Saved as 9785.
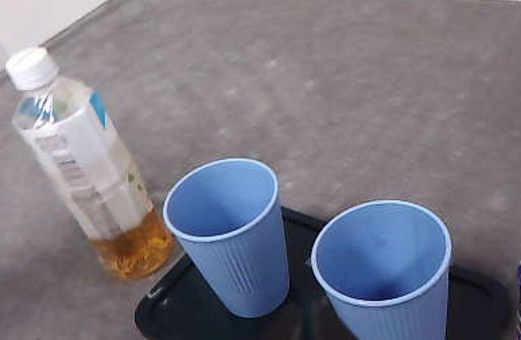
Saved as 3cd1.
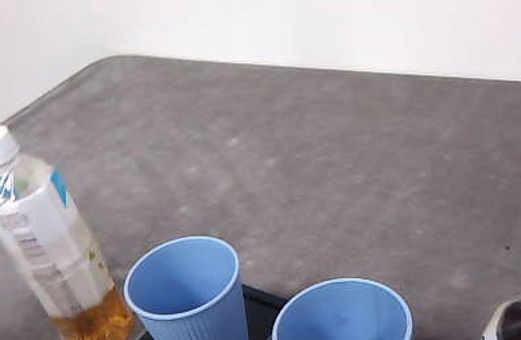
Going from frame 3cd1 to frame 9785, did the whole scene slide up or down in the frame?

up

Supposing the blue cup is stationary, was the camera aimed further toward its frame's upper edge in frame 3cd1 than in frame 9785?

yes

